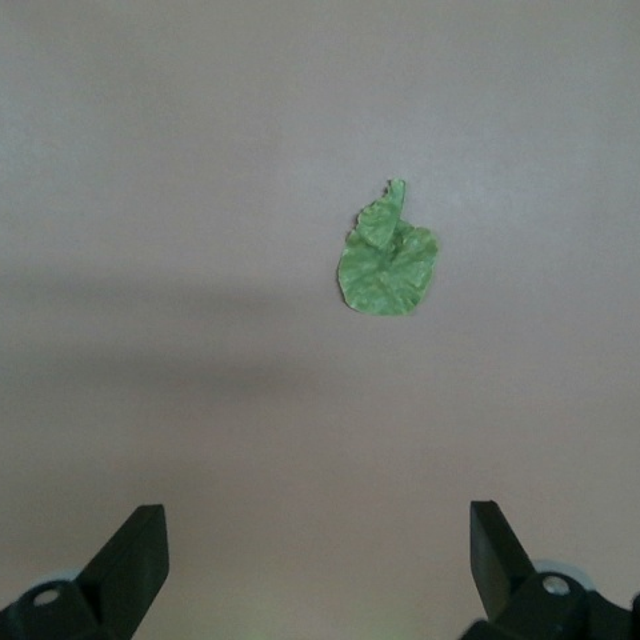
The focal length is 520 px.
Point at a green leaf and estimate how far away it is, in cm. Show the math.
Position in the image: (387, 260)
Edges: (349, 235), (433, 263)
Apparent size = √((433 − 349)² + (263 − 235)²) = 89 px
Actual size ≈ 9.6 cm
Depth = focal length × actual size / apparent size = 520 × 9.6 / 89 = 56.1 cm
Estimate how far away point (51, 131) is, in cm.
52.8
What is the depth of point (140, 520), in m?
0.14
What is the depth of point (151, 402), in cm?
58.4
